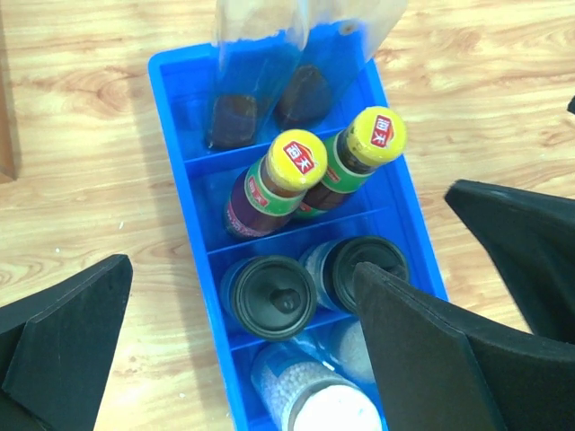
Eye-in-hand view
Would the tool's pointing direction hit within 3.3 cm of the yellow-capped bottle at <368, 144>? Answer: No
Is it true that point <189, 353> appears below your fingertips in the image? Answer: Yes.
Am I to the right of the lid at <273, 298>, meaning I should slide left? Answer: No
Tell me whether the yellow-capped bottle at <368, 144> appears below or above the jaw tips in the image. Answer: The yellow-capped bottle at <368, 144> appears above the jaw tips in the image.
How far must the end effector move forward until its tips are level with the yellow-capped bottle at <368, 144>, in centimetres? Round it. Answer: Only counting the approach direction, the yellow-capped bottle at <368, 144> is forward of the fingertip plane by 9 cm.
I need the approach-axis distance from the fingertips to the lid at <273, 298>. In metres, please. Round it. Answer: The along-axis distance from the fingertips to the lid at <273, 298> works out to 0.05 m.
